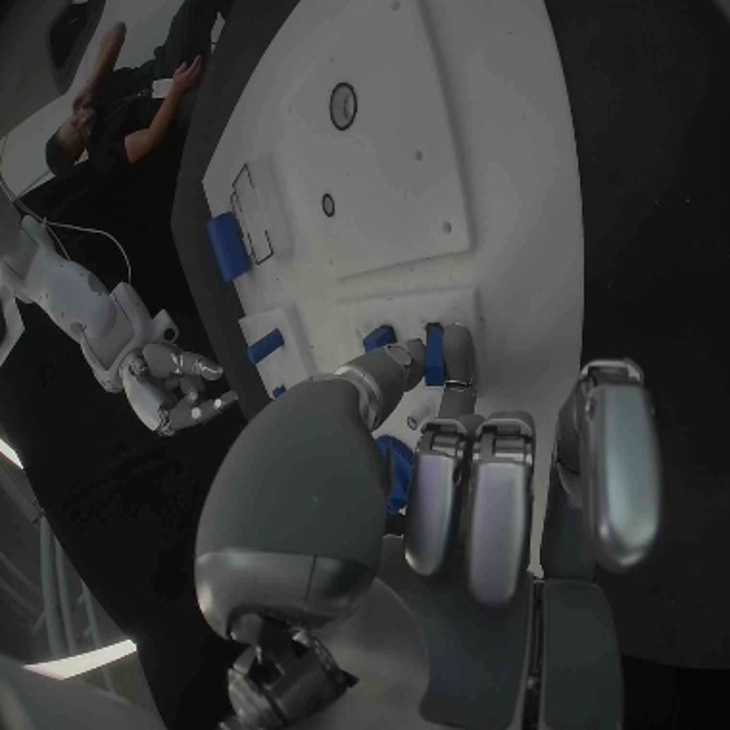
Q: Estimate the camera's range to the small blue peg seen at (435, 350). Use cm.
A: 13.0cm
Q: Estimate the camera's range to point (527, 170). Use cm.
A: 8.5cm
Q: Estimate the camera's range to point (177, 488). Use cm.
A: 66.7cm
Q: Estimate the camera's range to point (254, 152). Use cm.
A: 20.2cm
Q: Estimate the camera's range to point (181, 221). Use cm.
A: 46.0cm
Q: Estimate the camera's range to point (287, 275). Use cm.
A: 24.1cm
